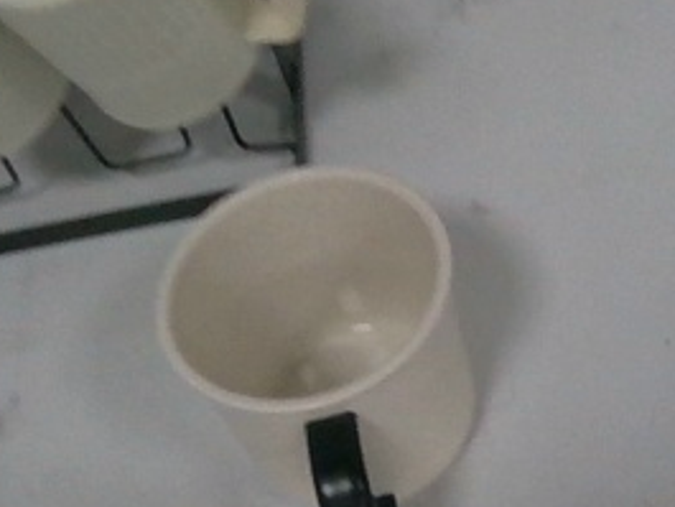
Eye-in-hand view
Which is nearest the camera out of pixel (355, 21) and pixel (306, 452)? Pixel (306, 452).
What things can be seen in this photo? An empty off-white mug, a black wire rack holding other pale cups, a dark object in front of the mug, and a light grey surface.
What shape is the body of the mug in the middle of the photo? It is roughly cylindrical, with a round open top.
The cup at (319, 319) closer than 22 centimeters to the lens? No.
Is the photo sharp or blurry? Somewhat blurry and grainy
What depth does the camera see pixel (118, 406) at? About 41.3 centimeters.
